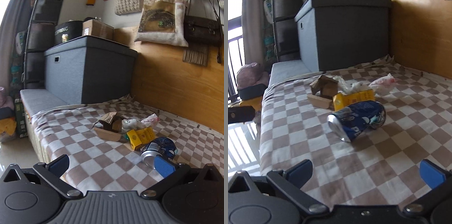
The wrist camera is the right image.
How far is the checked cloth at (409, 143) from where the picture was taken? I need it in m. 0.284
distance camera pixel (379, 116)
I need it in m. 0.294
What's the spatial distance between the blue can at (358, 121) and the checked cloth at (409, 143)? I need it in m. 0.103
how far is it pixel (255, 134) to pixel (379, 116)
I need it in m. 1.419
